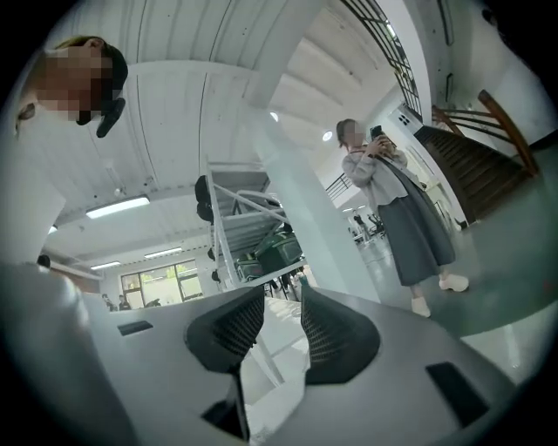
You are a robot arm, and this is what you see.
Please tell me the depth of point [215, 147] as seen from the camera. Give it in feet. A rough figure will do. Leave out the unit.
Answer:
5
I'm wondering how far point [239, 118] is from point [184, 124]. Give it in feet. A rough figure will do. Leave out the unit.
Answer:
2
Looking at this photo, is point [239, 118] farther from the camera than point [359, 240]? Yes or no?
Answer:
no
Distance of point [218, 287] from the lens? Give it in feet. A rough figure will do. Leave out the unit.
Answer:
14
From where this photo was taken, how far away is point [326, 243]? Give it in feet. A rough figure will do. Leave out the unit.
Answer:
2
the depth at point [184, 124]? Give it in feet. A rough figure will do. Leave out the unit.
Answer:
4
